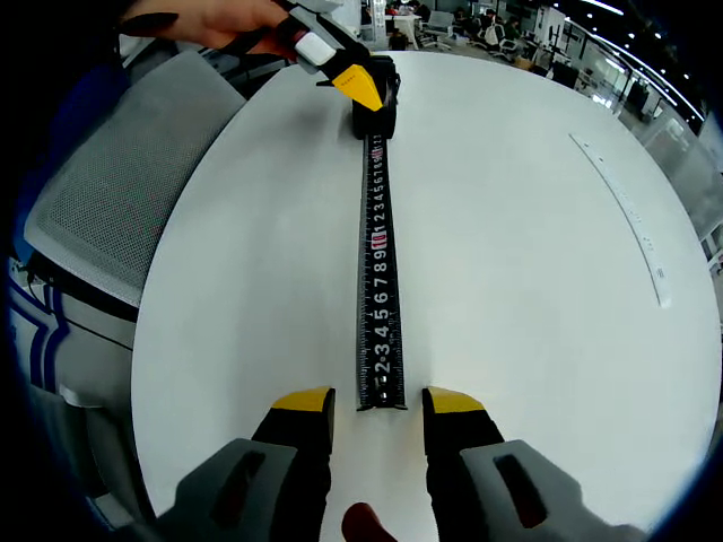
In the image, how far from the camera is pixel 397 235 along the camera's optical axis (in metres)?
0.171

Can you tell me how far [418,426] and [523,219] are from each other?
0.585ft

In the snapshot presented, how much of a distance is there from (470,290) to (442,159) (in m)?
0.133

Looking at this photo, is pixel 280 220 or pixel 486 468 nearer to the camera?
pixel 486 468

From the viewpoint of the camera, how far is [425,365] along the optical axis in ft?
0.439

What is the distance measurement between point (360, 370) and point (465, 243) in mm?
114

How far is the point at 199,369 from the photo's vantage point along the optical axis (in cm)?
13.9

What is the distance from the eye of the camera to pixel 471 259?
0.524 feet

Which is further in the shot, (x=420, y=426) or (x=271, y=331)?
(x=271, y=331)

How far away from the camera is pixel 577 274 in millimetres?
147

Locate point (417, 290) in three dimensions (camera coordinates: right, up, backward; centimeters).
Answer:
(3.0, -0.9, -15.3)

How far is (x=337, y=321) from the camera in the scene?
149mm

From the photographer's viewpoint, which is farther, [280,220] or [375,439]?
[280,220]

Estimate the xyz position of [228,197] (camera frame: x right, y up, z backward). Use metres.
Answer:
(-0.149, 0.083, -0.208)

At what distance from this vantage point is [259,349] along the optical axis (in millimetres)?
144

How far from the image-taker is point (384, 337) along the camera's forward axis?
0.415 feet

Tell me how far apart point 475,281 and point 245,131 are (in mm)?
356

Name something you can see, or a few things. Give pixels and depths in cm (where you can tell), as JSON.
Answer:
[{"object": "blade", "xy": [379, 248], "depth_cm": 15.3}, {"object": "case", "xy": [376, 122], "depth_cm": 20.0}, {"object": "grey mesh chair", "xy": [113, 192]}]
